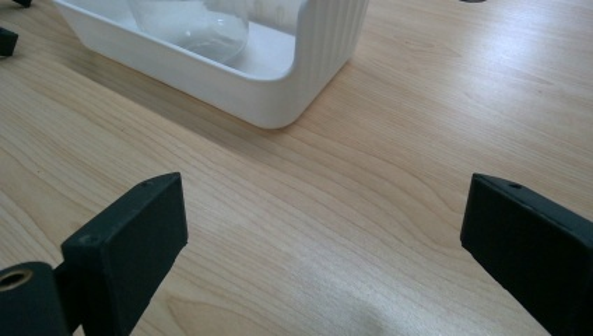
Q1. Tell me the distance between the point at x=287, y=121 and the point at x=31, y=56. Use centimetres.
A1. 24.6 cm

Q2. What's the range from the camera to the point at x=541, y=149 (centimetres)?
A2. 20.1 cm

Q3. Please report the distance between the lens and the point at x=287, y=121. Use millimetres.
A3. 200 mm

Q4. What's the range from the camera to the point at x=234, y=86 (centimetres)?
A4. 17.7 cm

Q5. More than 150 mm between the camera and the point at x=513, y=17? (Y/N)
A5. Y

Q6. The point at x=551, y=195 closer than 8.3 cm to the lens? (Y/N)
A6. N

